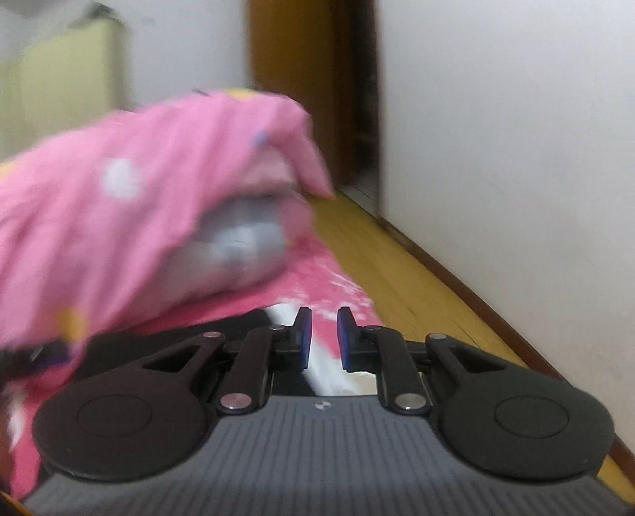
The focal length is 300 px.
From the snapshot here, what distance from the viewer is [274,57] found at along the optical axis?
1.778 meters

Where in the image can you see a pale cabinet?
(68,79)

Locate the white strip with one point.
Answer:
(329, 373)

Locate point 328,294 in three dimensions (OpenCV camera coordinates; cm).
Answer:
(1.2, 8.6, 51.1)

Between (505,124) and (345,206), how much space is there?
5.172 feet

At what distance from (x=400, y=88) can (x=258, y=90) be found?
98.3 centimetres

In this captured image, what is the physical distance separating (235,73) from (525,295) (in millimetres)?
2378

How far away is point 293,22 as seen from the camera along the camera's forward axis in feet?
5.661

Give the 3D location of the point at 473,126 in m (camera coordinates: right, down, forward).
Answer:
(0.585, -0.457, 0.970)

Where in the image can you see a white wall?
[515,158]

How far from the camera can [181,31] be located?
169.5 centimetres

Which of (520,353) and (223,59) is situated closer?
(520,353)

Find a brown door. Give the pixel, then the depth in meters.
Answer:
[318, 79], 2.042 meters

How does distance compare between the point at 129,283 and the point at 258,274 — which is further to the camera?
the point at 258,274

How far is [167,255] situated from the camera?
38.3 centimetres

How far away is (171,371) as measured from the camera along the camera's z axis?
0.220 ft

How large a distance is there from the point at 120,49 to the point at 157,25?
397mm

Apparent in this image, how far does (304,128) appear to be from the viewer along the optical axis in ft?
1.750

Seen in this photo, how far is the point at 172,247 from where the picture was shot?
1.246ft

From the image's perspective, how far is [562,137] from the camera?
1.963 feet

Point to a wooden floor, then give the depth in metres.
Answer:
(397, 269), 1.516 metres

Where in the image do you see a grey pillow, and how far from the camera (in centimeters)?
(238, 245), 45.9 centimeters
